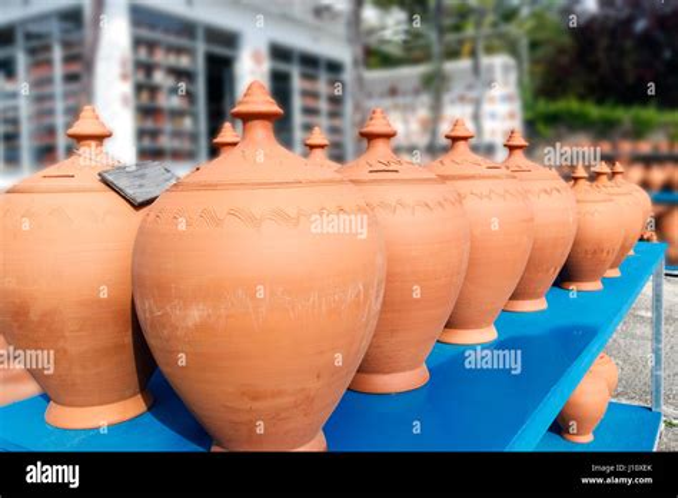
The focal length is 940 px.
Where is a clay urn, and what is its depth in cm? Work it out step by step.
Position in the image: (259, 288)
Edge pixels: (256, 82), (262, 448)
Size in the image = √((262 - 256)² + (448 - 82)²) = 366 px
Physical size ≈ 44.0 cm
Distance from the camera = focal length · physical size / size in the image = 940 · 44.0 / 366 = 113.0 cm
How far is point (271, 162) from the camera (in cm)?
117.5
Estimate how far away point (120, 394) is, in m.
1.334
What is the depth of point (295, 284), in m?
1.094
